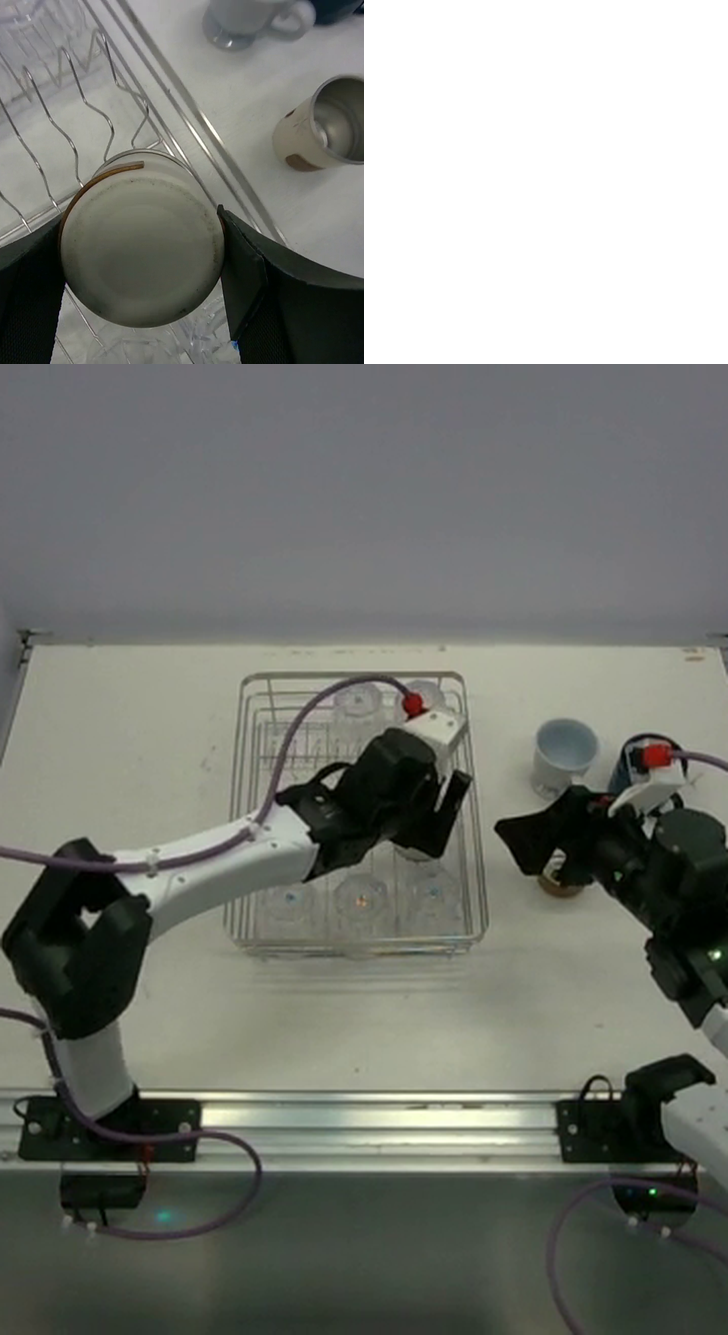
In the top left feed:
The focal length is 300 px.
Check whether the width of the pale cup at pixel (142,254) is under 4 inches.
Yes.
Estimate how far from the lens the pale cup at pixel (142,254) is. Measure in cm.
10.9 centimetres.
